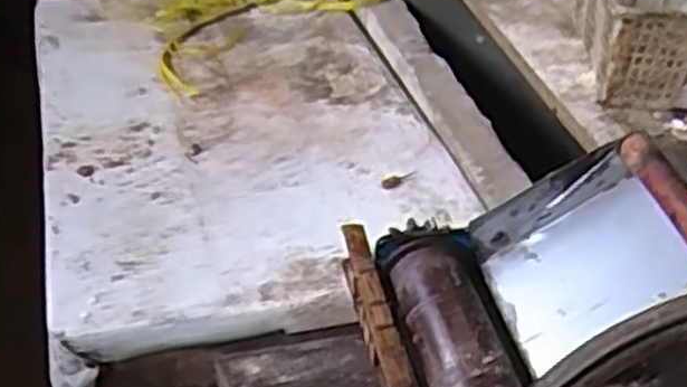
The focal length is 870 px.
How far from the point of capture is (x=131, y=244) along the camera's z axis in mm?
1009

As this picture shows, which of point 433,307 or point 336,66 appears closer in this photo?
point 433,307

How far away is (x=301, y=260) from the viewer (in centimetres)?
100.6

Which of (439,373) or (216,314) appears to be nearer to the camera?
(439,373)

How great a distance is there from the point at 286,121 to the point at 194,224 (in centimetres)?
28.2

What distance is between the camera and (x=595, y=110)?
4.277 feet

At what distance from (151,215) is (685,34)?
2.556 feet

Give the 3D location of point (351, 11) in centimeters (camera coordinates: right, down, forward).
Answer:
(1.5, -33.3, 160.2)

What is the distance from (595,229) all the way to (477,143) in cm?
64.7

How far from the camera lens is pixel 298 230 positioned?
1065 millimetres

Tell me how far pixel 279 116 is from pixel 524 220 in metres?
0.686

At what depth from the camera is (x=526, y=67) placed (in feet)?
4.689

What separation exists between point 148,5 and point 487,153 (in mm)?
746

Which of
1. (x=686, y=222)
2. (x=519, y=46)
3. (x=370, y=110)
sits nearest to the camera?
(x=686, y=222)

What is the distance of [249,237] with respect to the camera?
3.400 feet

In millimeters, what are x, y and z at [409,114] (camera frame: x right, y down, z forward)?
(99, -118, 1301)

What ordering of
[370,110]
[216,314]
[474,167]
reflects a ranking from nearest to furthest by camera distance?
[216,314], [474,167], [370,110]

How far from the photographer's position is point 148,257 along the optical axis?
3.261ft

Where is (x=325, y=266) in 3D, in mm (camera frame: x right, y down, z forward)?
(-21, 85, 1000)

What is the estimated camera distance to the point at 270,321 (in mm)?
944

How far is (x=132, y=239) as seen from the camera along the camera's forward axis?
3.334 feet

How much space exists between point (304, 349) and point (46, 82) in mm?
670

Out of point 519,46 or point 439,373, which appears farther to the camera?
point 519,46
